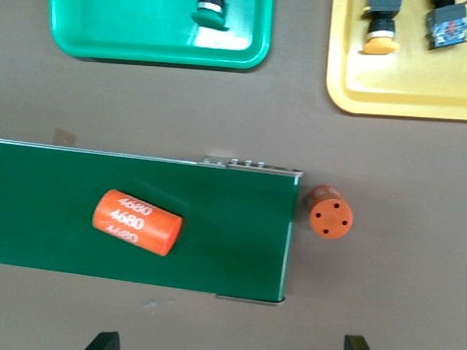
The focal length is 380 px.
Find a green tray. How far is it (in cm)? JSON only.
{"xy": [161, 51], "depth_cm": 44.2}
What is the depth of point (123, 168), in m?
0.422
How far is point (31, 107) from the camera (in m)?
0.483
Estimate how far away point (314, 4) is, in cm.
43.2
